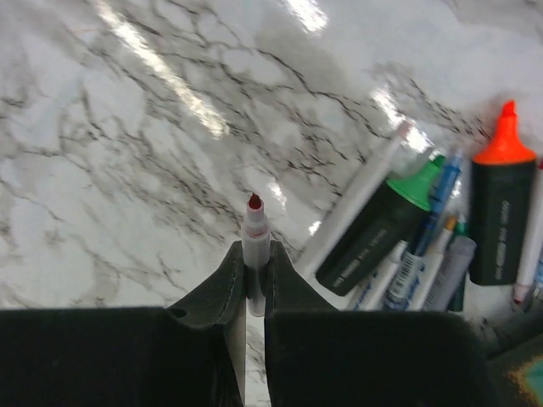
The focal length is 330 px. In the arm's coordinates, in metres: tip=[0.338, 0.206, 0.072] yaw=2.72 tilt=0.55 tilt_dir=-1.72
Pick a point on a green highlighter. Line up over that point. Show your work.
Green highlighter: pixel (399, 207)
Spot straight below the gripper: (278, 206)
Error right in the image ≈ 0.065 m
Error up in the image ≈ 0.008 m
Image right, in the arm's axes = (cos(yaw), sin(yaw)) = (cos(2.72), sin(2.72)) = (-0.912, 0.409)
Image up, in the arm's axes = (-sin(yaw), cos(yaw)) = (-0.409, -0.912)
Move = error right × image right + error up × image up = 0.065 × (-0.912, 0.409) + 0.008 × (-0.409, -0.912) = (-0.063, 0.019) m
Target = tip + move = (0.338, 0.206) + (-0.063, 0.019) = (0.275, 0.225) m
Length of the move = √((-0.063)² + 0.019²) = 0.066 m
Lined up to begin with (within 0.02 m)? 0.066 ≥ 0.02, so no
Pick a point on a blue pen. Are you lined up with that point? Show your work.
Blue pen: pixel (396, 296)
Spot straight below the gripper: (278, 206)
Error right in the image ≈ 0.072 m
Error up in the image ≈ -0.051 m
Image right, in the arm's axes = (cos(yaw), sin(yaw)) = (cos(2.72), sin(2.72)) = (-0.912, 0.409)
Image up, in the arm's axes = (-sin(yaw), cos(yaw)) = (-0.409, -0.912)
Move = error right × image right + error up × image up = 0.072 × (-0.912, 0.409) + (-0.051) × (-0.409, -0.912) = (-0.045, 0.076) m
Target = tip + move = (0.338, 0.206) + (-0.045, 0.076) = (0.293, 0.282) m
Length of the move = √((-0.045)² + 0.076²) = 0.088 m
Lined up (within 0.02 m)? 0.088 ≥ 0.02, so no
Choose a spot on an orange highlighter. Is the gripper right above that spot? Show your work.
Orange highlighter: pixel (504, 167)
Spot straight below the gripper: (278, 206)
Error right in the image ≈ 0.111 m
Error up in the image ≈ 0.031 m
Image right, in the arm's axes = (cos(yaw), sin(yaw)) = (cos(2.72), sin(2.72)) = (-0.912, 0.409)
Image up, in the arm's axes = (-sin(yaw), cos(yaw)) = (-0.409, -0.912)
Move = error right × image right + error up × image up = 0.111 × (-0.912, 0.409) + 0.031 × (-0.409, -0.912) = (-0.114, 0.017) m
Target = tip + move = (0.338, 0.206) + (-0.114, 0.017) = (0.224, 0.223) m
Length of the move = √((-0.114)² + 0.017²) = 0.115 m
Lined up (within 0.02 m)? 0.115 ≥ 0.02, so no
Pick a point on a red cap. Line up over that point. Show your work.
Red cap: pixel (506, 150)
Spot straight below the gripper: (278, 206)
Error right in the image ≈ 0.111 m
Error up in the image ≈ 0.039 m
Image right, in the arm's axes = (cos(yaw), sin(yaw)) = (cos(2.72), sin(2.72)) = (-0.912, 0.409)
Image up, in the arm's axes = (-sin(yaw), cos(yaw)) = (-0.409, -0.912)
Move = error right × image right + error up × image up = 0.111 × (-0.912, 0.409) + 0.039 × (-0.409, -0.912) = (-0.117, 0.010) m
Target = tip + move = (0.338, 0.206) + (-0.117, 0.010) = (0.221, 0.216) m
Length of the move = √((-0.117)² + 0.010²) = 0.117 m
Lined up to begin with (within 0.02 m)? 0.117 ≥ 0.02, so no
